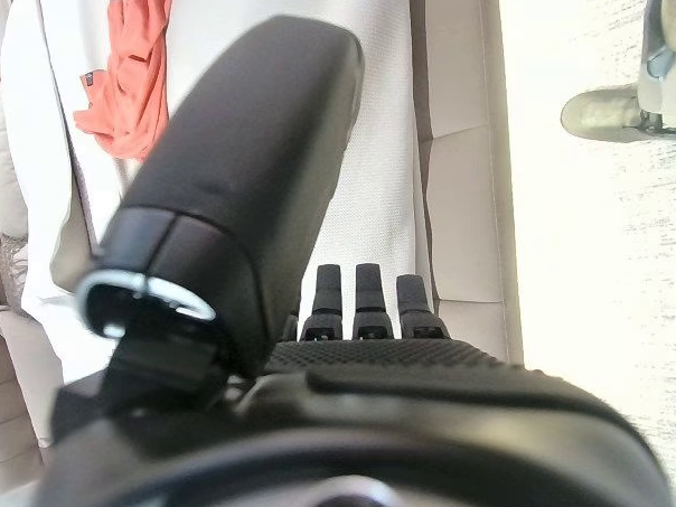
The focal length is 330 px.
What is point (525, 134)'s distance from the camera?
0.586 meters

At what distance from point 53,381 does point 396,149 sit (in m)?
2.077

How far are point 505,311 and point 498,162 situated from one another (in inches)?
8.39

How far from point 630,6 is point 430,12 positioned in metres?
0.287

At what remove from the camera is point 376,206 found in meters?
0.452

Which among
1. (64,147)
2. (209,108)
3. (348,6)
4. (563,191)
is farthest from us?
(64,147)

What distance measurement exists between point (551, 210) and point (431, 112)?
0.927 feet

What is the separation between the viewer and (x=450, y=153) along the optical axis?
48.8cm

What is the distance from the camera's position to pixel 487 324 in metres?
0.525

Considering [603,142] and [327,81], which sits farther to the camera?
[603,142]

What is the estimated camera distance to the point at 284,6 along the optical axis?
0.407 m

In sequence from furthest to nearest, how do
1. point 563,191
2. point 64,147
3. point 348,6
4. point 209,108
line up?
point 64,147 → point 563,191 → point 348,6 → point 209,108

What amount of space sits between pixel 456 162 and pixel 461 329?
9.92 inches

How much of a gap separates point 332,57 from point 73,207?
105.8 cm

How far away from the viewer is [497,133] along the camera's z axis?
1.557 feet

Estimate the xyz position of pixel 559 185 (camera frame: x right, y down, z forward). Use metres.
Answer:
(0.359, -0.112, 0.579)

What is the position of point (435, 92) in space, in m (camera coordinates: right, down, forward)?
(0.133, -0.222, 0.475)

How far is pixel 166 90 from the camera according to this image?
496 millimetres

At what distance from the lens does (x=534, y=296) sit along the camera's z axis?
0.636 meters

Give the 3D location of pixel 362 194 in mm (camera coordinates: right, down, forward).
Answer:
(31, -79, 445)

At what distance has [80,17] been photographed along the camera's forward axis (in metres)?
0.619

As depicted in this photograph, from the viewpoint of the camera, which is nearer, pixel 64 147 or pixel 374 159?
pixel 374 159

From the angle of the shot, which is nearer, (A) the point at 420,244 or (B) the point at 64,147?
(A) the point at 420,244
